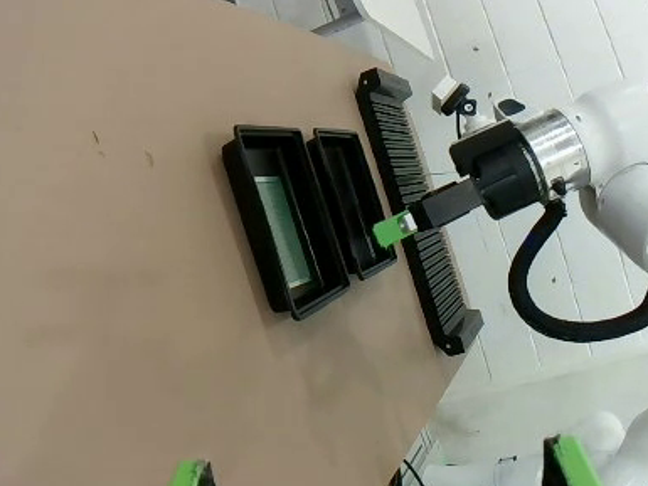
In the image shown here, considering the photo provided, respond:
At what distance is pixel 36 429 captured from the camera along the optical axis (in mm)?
313

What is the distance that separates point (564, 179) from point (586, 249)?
1.547 meters

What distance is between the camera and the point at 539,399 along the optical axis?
203.6 centimetres

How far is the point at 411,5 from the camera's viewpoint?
160.3 cm

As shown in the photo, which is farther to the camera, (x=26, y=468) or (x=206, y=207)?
(x=206, y=207)

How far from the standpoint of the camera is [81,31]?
0.437m

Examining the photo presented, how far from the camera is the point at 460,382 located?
2.168 m

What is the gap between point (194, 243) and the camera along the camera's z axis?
500mm

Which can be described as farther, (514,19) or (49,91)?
(514,19)

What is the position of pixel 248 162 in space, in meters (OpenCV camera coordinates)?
(-0.071, -0.074, 0.557)

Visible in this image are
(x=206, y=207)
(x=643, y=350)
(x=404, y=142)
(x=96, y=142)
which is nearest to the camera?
(x=96, y=142)

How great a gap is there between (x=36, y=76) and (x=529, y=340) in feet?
6.423

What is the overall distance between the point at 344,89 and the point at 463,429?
1.644m

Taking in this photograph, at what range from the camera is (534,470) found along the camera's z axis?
1.009 meters

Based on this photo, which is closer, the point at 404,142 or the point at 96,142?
the point at 96,142

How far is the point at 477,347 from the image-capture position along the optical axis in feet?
7.005

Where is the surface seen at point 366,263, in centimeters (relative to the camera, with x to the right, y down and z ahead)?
(5.4, 2.6, 78.4)

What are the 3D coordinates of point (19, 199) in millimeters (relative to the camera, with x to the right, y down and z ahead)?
(-193, -29, 352)

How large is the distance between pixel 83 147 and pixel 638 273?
1913 mm

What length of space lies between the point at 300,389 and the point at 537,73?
1.762m

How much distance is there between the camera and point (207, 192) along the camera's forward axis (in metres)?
0.535

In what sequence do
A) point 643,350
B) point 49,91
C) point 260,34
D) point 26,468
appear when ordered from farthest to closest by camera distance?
point 643,350, point 260,34, point 49,91, point 26,468

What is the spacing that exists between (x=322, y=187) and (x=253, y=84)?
0.147m
